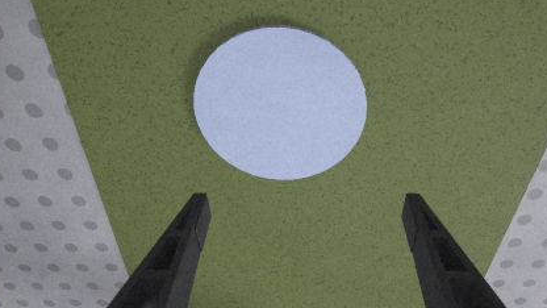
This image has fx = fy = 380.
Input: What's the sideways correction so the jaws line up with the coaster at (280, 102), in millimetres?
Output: 14 to the left
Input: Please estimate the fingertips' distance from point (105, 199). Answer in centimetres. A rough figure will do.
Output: 18
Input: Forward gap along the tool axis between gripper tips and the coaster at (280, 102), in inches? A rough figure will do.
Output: 3
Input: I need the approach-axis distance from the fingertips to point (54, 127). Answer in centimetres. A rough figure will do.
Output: 9
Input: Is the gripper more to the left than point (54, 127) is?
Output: no
